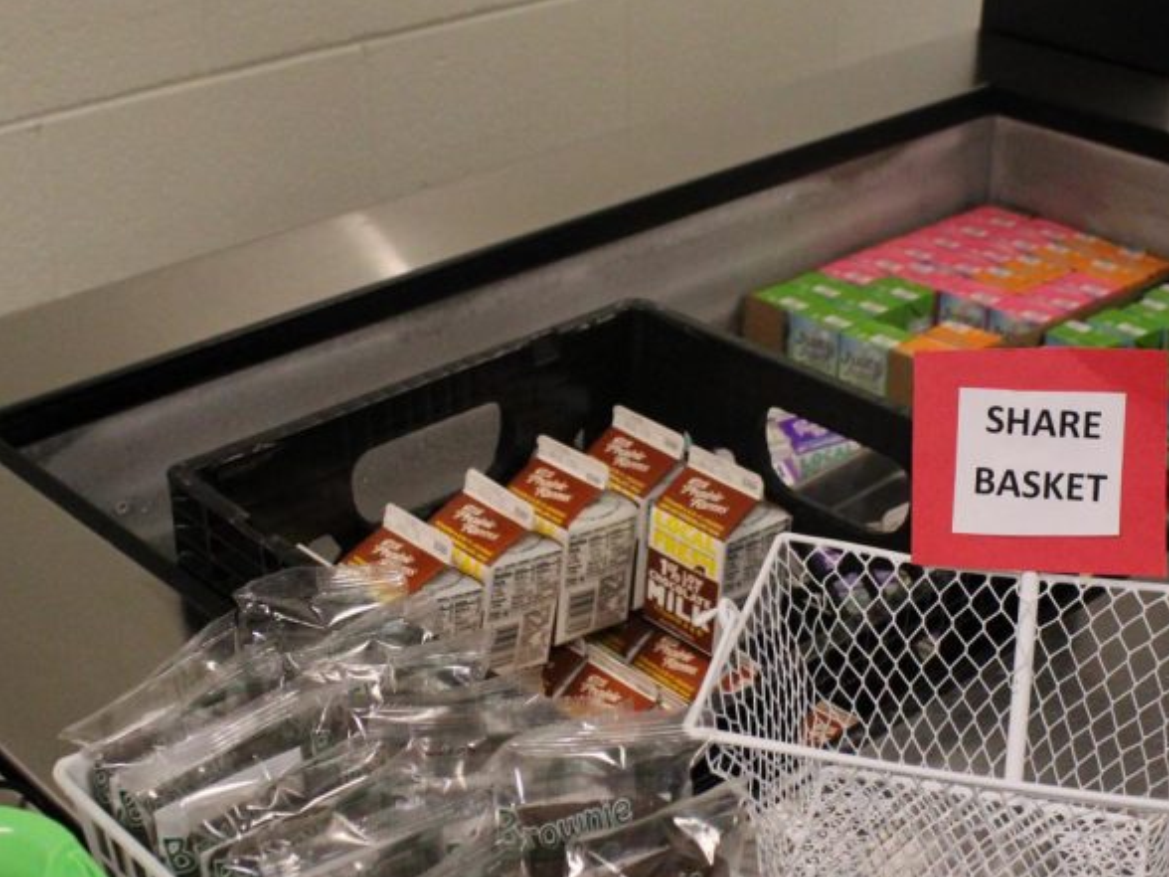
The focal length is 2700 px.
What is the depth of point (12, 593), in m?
1.294
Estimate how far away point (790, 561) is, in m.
1.254
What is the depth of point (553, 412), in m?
1.503
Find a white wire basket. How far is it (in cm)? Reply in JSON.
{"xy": [993, 750], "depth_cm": 122.9}
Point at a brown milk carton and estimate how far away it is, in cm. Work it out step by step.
Location: (505, 569)
Endpoints: (472, 470), (537, 665)
Apparent size = √((537 − 472)² + (665 − 470)²) = 206 px
Real size ≈ 10.1 cm
Distance from the camera = focal length × real size ÷ apparent size = 2700 × 10.1 ÷ 206 = 132.4 cm
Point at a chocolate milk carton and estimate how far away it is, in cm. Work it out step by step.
Location: (581, 535)
Endpoints: (549, 436), (607, 625)
Apparent size = √((607 − 549)² + (625 − 436)²) = 198 px
Real size ≈ 10.0 cm
Distance from the camera = focal length × real size ÷ apparent size = 2700 × 10.0 ÷ 198 = 136.4 cm
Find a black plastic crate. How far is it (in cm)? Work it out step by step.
Location: (531, 404)
Endpoints: (173, 494), (901, 410)
Apparent size = √((901 − 173)² + (494 − 410)²) = 733 px
Real size ≈ 38.8 cm
Distance from the camera = focal length × real size ÷ apparent size = 2700 × 38.8 ÷ 733 = 142.9 cm
